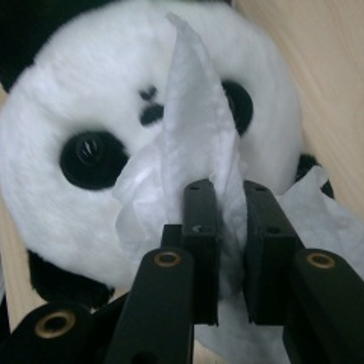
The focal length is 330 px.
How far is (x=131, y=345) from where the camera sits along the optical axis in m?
0.047

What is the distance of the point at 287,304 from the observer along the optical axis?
71mm

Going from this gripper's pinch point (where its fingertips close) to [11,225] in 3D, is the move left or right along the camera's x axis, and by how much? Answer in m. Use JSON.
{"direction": "left", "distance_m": 0.123}

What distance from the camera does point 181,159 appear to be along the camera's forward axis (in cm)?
8.6

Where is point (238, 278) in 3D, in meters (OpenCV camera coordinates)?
(0.014, 0.024, 0.082)

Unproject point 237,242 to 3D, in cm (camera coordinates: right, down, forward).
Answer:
(1.4, 1.5, 8.2)

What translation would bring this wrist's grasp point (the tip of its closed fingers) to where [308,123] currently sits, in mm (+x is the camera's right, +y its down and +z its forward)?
(68, -44, 94)

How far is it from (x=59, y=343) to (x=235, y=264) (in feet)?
0.147

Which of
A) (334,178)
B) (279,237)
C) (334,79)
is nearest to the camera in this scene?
(279,237)

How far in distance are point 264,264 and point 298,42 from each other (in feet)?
0.671

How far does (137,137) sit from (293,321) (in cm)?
9.7

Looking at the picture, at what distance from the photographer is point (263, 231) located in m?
0.069

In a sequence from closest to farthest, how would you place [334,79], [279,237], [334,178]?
1. [279,237]
2. [334,178]
3. [334,79]

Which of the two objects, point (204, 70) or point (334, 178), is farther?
point (334, 178)

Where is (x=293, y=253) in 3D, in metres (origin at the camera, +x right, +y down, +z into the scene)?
(0.024, 0.015, 0.069)

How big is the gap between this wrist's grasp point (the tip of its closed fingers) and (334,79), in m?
0.154

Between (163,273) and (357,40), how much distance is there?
23.1cm

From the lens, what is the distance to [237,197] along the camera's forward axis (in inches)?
3.29

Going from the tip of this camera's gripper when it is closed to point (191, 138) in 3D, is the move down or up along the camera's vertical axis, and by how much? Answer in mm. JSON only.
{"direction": "up", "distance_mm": 18}

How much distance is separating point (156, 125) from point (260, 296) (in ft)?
0.285

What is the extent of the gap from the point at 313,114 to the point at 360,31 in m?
0.073

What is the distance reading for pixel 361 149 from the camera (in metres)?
0.196

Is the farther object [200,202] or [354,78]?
[354,78]

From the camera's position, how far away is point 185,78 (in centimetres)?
8.2

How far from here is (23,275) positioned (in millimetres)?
205

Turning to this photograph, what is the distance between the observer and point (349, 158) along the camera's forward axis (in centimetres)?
19.5

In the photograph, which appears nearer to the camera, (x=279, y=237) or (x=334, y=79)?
(x=279, y=237)
